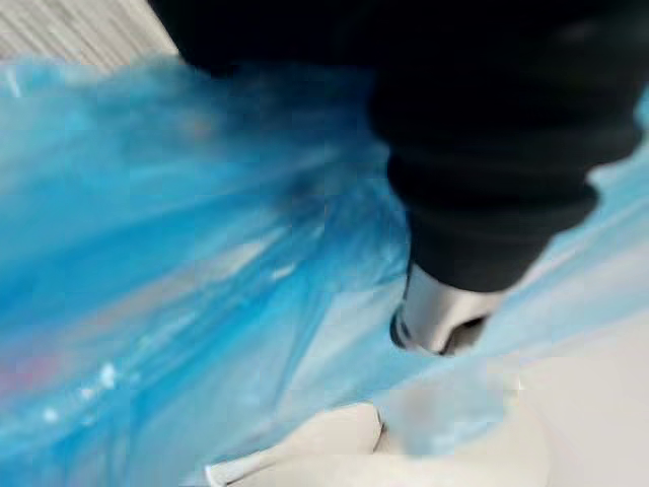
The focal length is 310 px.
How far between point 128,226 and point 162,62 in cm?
5.2

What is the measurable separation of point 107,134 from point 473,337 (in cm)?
13.3

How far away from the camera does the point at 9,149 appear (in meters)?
0.10

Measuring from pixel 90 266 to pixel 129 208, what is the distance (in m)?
0.02

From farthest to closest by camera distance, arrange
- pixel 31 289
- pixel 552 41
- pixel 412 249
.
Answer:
1. pixel 31 289
2. pixel 412 249
3. pixel 552 41

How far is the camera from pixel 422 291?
7.9 cm

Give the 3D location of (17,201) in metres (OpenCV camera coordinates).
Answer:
(-0.105, -0.017, 0.100)

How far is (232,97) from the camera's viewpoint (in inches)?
3.79

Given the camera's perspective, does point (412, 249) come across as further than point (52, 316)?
No

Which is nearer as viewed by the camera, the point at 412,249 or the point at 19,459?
the point at 412,249

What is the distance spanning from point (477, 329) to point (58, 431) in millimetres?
149

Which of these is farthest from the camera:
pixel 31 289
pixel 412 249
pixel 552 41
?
pixel 31 289

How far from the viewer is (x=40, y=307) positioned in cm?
9.8

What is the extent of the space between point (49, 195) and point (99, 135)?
0.085 ft

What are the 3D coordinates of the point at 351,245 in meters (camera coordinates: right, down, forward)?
(0.007, -0.003, 0.118)

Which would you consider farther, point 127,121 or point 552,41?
point 127,121

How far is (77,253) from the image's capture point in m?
0.10

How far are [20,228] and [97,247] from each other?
1.01 inches

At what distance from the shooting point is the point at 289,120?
96 millimetres

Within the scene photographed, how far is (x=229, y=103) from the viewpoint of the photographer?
0.10 meters

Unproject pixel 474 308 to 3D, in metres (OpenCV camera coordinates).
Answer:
(0.035, 0.014, 0.076)

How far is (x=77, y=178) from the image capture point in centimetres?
10.1

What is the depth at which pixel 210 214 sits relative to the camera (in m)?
0.12
